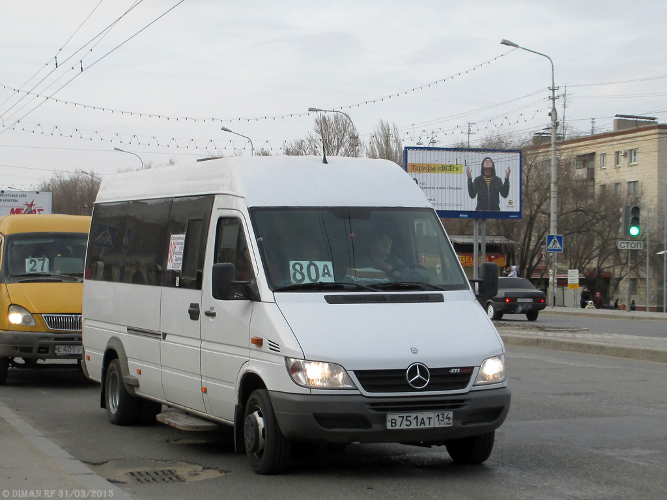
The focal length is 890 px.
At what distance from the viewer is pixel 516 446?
769cm

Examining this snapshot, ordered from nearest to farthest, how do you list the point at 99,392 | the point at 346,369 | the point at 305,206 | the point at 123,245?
the point at 346,369 < the point at 305,206 < the point at 123,245 < the point at 99,392

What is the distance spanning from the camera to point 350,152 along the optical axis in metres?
54.4

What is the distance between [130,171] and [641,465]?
245 inches

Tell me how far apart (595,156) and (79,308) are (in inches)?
2782

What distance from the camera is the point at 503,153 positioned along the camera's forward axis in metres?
37.8

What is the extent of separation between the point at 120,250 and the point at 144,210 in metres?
0.70

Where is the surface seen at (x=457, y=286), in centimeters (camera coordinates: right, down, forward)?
(98, 29, 702)

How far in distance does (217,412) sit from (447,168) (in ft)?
107

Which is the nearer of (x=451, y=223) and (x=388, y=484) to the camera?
(x=388, y=484)

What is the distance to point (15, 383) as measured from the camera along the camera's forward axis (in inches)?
516

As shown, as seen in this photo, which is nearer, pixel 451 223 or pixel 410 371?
pixel 410 371

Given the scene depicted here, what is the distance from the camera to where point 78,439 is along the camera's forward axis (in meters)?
8.29

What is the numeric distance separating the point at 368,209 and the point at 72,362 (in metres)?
10.1

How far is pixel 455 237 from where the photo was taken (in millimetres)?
63969

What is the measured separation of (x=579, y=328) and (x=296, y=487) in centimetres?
1877

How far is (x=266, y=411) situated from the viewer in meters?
6.26

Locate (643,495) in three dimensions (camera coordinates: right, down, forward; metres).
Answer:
(2.04, 1.62, 5.88)

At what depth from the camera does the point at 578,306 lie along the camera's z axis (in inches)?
2245

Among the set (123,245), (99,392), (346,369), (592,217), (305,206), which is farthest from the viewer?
(592,217)

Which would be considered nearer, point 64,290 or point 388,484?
point 388,484

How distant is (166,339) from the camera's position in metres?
7.98

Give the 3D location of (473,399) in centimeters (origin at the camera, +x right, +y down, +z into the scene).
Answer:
(98, 105, 622)
